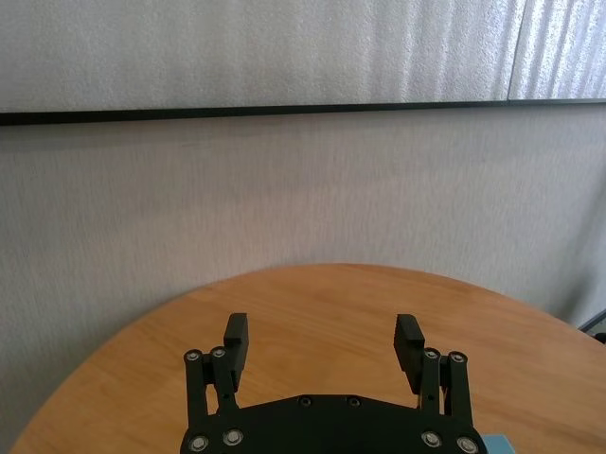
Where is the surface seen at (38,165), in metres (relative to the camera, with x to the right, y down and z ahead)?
(-0.277, -0.069, 0.391)

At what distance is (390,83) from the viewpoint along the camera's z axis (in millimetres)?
592

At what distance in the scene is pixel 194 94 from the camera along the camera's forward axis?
1.422ft

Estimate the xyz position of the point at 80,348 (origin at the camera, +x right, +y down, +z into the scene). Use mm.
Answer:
(-281, 152, 476)

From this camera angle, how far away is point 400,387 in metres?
0.359

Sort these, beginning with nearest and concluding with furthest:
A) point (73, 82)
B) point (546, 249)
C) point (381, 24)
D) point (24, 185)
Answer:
point (73, 82) < point (24, 185) < point (381, 24) < point (546, 249)

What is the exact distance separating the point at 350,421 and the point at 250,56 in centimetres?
45.0

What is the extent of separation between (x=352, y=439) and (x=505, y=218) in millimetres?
1026

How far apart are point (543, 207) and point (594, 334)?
99.3 centimetres

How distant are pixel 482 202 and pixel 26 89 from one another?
889 mm

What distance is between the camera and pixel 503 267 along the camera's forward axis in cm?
105.7

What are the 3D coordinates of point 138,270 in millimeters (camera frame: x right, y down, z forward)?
(-210, 51, 487)

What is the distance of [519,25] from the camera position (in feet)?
2.367

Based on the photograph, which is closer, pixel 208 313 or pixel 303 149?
pixel 208 313

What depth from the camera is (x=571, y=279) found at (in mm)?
1399

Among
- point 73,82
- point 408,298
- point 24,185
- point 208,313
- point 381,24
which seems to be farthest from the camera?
point 381,24

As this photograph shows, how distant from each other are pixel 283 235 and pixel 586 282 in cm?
151.9

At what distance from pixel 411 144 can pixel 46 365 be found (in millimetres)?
665

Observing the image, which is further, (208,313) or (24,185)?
(208,313)

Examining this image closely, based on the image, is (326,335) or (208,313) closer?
(326,335)

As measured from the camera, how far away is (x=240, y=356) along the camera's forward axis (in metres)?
0.147

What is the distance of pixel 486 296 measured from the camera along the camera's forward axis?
0.516m

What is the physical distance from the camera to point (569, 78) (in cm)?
89.6
